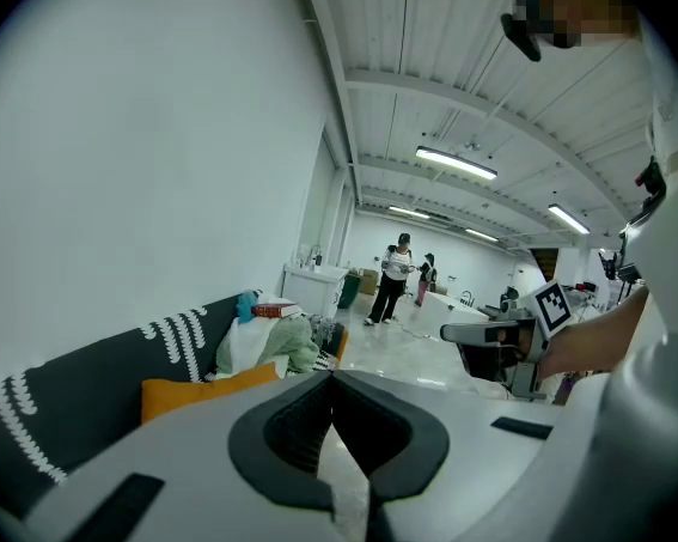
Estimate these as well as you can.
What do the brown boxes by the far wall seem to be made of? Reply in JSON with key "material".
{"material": "cardboard"}
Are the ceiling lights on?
Yes, they are lit.
how much further is the surface at column 367, row 198 than the surface at column 298, row 389 from the cam
[m]
around 4.41 m
Calculate the distance from the pillow @ column 188, row 391 to the surface at column 327, row 175. [m]
around 3.04 m
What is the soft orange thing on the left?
A pillow.
Tell me how far it is between the surface at column 368, row 359 and the surface at column 367, row 198. [m]
around 3.93 m
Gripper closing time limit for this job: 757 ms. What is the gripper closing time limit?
757 ms.
